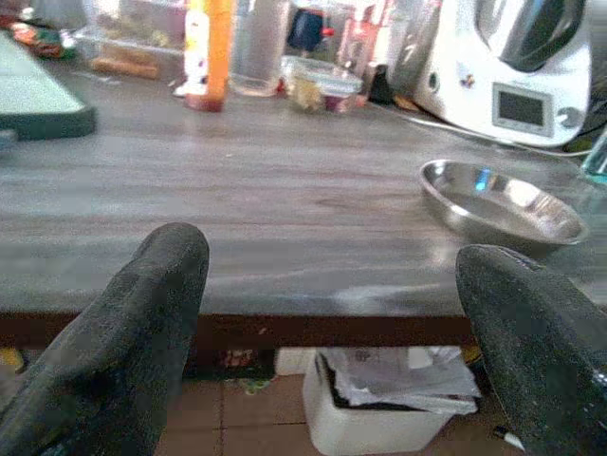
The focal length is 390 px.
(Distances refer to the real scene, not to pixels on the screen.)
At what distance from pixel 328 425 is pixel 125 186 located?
69.3 centimetres

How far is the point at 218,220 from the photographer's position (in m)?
0.277

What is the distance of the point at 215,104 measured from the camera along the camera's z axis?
49.2 centimetres

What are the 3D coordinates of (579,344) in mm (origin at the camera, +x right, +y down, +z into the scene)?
(43, 19, 61)

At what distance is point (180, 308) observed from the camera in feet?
0.264

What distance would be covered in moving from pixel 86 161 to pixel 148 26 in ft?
1.117

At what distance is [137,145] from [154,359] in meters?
0.336

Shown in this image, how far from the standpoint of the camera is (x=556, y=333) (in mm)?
65

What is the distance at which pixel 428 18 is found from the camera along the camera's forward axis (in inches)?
29.39

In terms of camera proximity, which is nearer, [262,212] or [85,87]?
[262,212]

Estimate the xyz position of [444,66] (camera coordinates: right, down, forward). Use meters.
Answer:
(0.241, -0.284, 0.672)

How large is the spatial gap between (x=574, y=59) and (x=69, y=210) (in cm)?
86.1

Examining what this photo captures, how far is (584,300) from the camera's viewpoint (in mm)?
69

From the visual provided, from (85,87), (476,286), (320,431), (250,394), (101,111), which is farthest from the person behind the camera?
(250,394)

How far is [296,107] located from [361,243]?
368 mm

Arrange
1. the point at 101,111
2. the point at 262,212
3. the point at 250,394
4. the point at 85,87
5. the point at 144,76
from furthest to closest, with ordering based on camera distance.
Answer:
the point at 250,394 > the point at 144,76 > the point at 85,87 > the point at 101,111 > the point at 262,212

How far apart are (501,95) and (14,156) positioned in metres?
0.699

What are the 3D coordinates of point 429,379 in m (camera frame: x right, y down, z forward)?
(0.246, 0.305, 0.770)

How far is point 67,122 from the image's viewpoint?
0.337 metres

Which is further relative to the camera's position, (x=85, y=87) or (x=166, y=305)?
(x=85, y=87)

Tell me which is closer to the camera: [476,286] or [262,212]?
[476,286]

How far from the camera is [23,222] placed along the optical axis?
0.752 ft

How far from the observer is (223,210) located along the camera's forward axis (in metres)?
0.290
